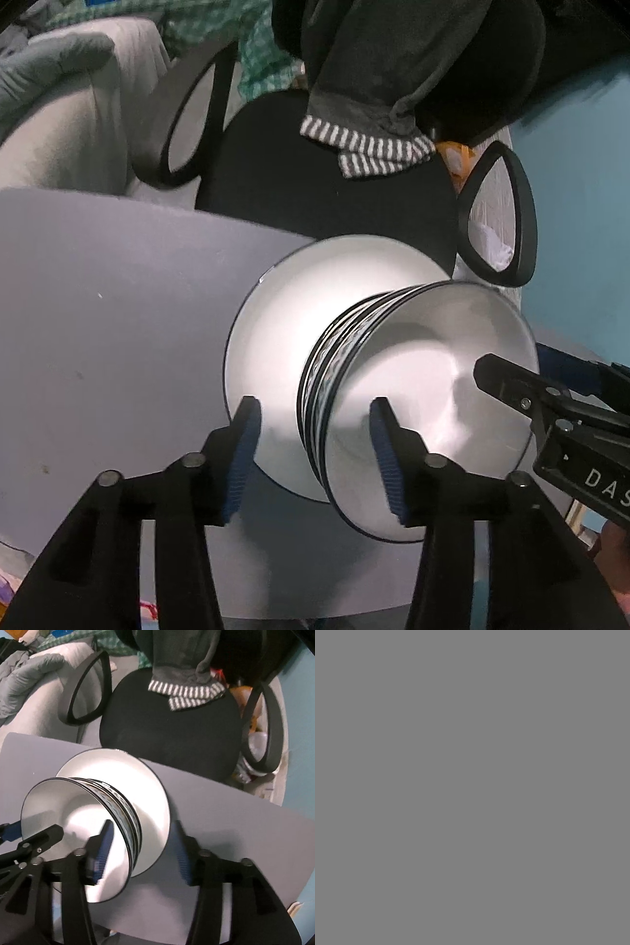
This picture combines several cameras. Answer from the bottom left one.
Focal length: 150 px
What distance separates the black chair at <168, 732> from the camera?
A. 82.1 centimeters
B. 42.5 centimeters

B. 42.5 centimeters

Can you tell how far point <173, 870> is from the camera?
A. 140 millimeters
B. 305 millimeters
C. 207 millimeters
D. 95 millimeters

C. 207 millimeters

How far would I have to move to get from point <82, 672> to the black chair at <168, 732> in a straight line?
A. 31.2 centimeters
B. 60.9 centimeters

A. 31.2 centimeters

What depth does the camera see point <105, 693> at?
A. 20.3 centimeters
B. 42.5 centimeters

B. 42.5 centimeters

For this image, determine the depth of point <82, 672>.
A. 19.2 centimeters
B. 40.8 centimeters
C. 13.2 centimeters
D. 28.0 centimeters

D. 28.0 centimeters

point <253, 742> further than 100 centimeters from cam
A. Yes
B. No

B. No

